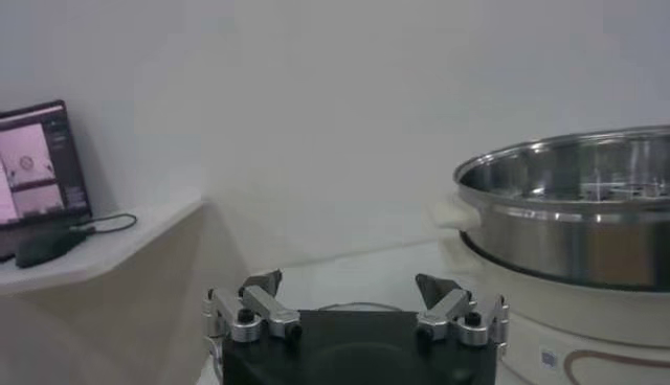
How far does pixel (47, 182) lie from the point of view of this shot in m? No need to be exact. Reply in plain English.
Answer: 0.74 m or so.
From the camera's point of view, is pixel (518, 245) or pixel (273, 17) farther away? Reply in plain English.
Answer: My answer is pixel (273, 17).
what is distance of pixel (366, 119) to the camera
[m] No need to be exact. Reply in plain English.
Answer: 0.71 m from the camera.
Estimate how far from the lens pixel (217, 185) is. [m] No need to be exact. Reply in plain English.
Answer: 0.76 m.
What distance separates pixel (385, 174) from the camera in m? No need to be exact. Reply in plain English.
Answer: Estimated at 0.73 m.
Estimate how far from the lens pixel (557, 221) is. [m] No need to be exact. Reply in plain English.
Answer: 0.29 m from the camera.
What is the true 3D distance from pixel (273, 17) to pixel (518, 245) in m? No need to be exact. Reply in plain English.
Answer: Roughly 0.60 m in a straight line.
